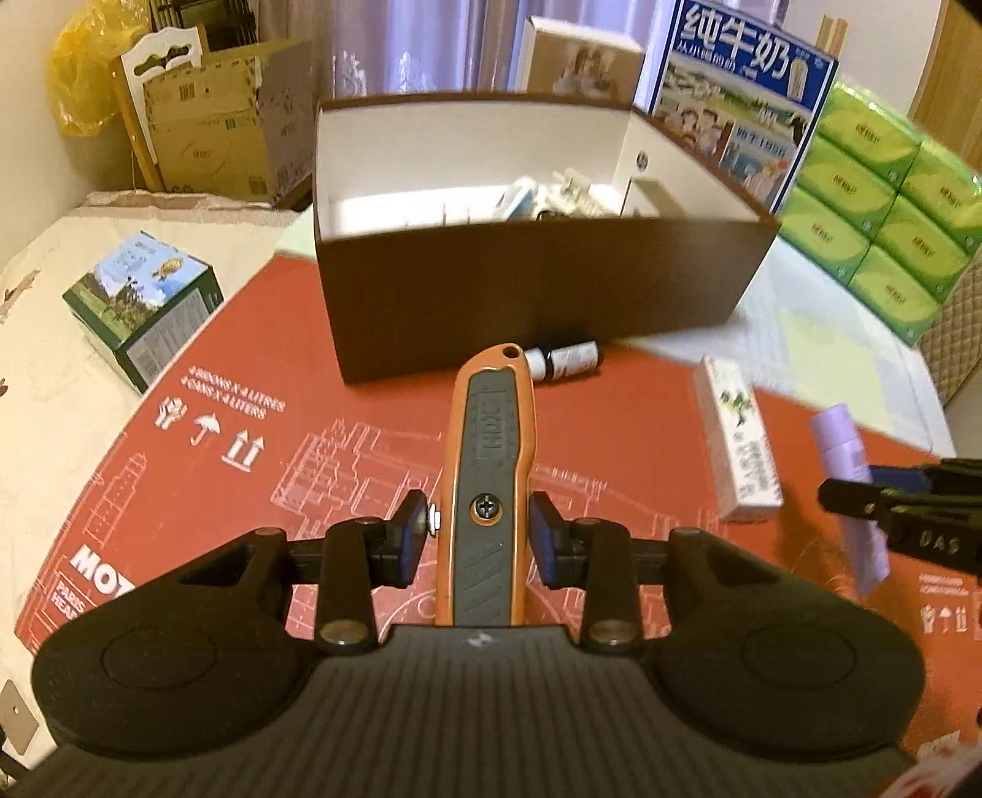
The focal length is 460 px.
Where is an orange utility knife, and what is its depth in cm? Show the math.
Position in the image: (487, 471)
Opposite edges: (441, 483), (528, 488)
Size in the image = √((528 - 441)² + (488 - 483)²) = 87 px
Actual size ≈ 2.9 cm
Distance = focal length × actual size / size in the image = 460 × 2.9 / 87 = 15.3 cm
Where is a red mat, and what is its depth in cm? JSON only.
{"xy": [342, 392], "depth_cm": 29.9}
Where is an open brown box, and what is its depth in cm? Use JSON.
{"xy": [540, 296], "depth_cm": 28.4}
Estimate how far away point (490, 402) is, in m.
0.17
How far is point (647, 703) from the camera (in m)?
0.04
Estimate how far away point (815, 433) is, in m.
0.21
